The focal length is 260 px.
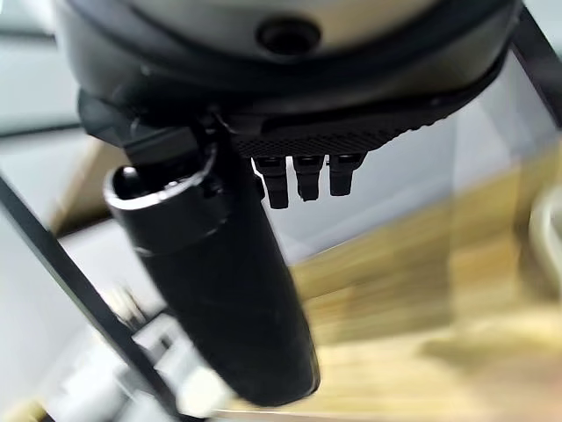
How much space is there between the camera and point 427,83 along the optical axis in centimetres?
4.8

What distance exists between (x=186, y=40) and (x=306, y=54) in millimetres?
18

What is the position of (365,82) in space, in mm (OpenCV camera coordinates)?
(15, -24, 47)

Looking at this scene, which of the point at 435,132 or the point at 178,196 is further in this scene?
the point at 435,132

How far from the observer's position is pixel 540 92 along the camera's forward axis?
0.905ft

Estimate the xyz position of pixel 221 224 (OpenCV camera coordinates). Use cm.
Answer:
(-1.4, 0.1, 6.2)

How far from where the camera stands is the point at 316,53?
1.69 inches

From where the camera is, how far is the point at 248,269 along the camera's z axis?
2.63 inches

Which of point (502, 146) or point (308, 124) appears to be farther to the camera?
point (502, 146)

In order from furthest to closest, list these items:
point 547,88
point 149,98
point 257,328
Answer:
1. point 547,88
2. point 257,328
3. point 149,98

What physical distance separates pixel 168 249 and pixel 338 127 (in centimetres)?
4.7

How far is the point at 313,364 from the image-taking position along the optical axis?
95 mm

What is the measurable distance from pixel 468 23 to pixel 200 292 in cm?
7.3

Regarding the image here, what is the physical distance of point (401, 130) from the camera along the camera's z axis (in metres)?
0.062

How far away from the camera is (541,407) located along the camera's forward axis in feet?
0.568

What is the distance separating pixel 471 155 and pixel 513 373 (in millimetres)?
238

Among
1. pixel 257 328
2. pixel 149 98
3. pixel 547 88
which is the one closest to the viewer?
pixel 149 98

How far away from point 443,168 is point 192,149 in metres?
0.372

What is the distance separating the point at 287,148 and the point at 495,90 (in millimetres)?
348

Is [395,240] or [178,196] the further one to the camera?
[395,240]

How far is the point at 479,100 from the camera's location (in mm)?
303

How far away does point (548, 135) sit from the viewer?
289 mm

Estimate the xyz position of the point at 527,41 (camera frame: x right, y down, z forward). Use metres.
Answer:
(0.236, -0.169, 0.250)
